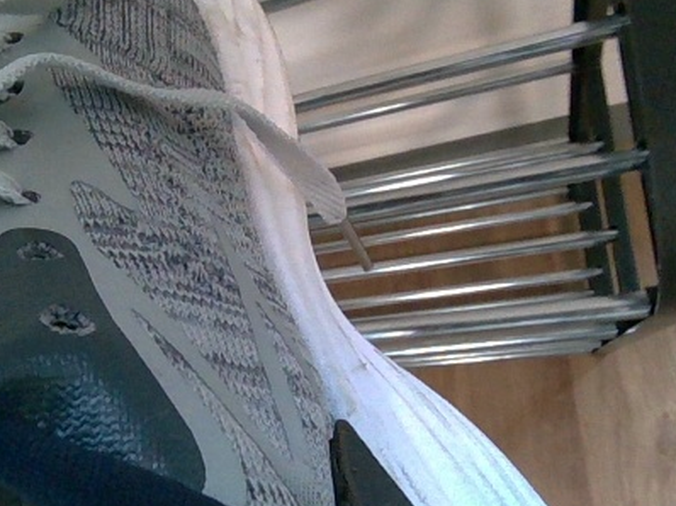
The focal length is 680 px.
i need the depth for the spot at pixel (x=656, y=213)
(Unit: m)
~0.230 metres
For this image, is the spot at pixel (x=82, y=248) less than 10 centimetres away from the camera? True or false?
True
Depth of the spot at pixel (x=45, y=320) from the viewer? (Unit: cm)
~6.8 centimetres
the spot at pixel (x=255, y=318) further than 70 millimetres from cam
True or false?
True
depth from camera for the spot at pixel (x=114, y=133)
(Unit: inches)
~3.9 inches
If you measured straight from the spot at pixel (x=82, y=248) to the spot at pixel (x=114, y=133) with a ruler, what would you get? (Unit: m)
~0.026 metres
